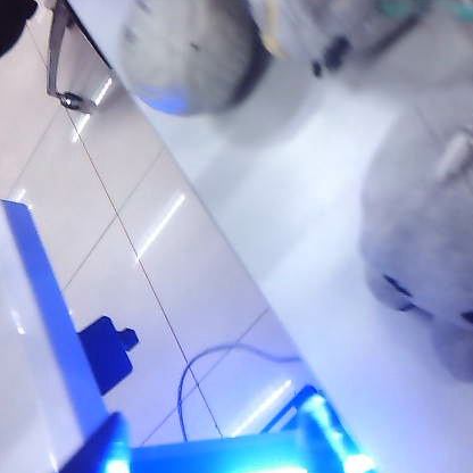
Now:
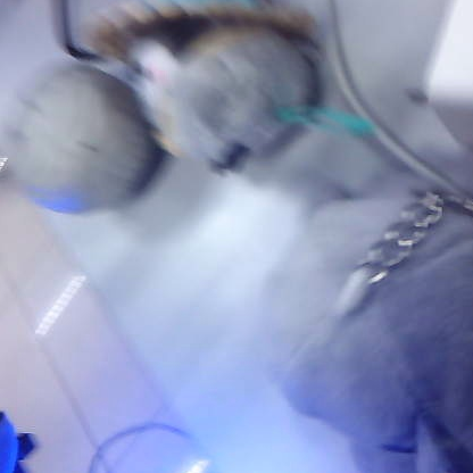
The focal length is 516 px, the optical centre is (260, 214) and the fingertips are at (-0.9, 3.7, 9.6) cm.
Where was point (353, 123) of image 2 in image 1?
[462, 9]
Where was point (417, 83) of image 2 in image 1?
out of view
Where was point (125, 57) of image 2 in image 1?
out of view
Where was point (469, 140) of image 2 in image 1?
out of view
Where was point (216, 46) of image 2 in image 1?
out of view
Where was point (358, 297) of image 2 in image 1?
[460, 159]
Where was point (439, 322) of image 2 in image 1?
out of view
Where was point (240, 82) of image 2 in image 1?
out of view
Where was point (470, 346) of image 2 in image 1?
out of view
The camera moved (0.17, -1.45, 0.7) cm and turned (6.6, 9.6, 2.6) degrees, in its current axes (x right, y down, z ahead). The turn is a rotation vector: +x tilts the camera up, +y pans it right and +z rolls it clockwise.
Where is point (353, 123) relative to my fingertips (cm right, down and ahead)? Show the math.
Match in image 1: (462, 9)
Lens distortion: small
With the camera's turn undone = (462, 9) rotated by (-6.6, -9.6, -2.6) degrees = (355, 77)
Disparity in y = 77 - 123 = -46 px
Pixels from centre = 77 - 214 = -137 px
Depth = (focal length · move down - pixels from centre · move ahead) / disparity = (516 · (-1.45) - (-137) · 0.7) / (-46) = (-748.2 - (-95.9)) / (-46) = -652.3 / (-46) = 14.2 cm
Right of the camera = (x - centre x) · depth / focal length = (353 - 260) · 14.2 / 516 = 2.6 cm
Down from the camera = (y - centre y) · depth / focal length = (123 - 214) · 14.2 / 516 = -2.5 cm
Offset = (right, down, depth) - fingertips = (2.6, -2.5, 14.2) - (-0.9, 3.7, 9.6) = (3.5, -6.2, 4.6) cm
Between the fingers? no
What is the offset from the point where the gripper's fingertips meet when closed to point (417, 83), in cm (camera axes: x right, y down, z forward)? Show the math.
Match in image 1: out of view, so can't triangulate
Depth by eye ≈ 17.1 cm
Right of the camera = (x - centre x) · depth / focal length = (417 - 260) · 17.1 / 516 = 5.2 cm
Down from the camera = (y - centre y) · depth / focal length = (83 - 214) · 17.1 / 516 = -4.3 cm
Offset = (right, down, depth) - fingertips = (5.2, -4.3, 17.1) - (-0.9, 3.7, 9.6) = (6.1, -8.0, 7.5) cm
Between the fingers? no
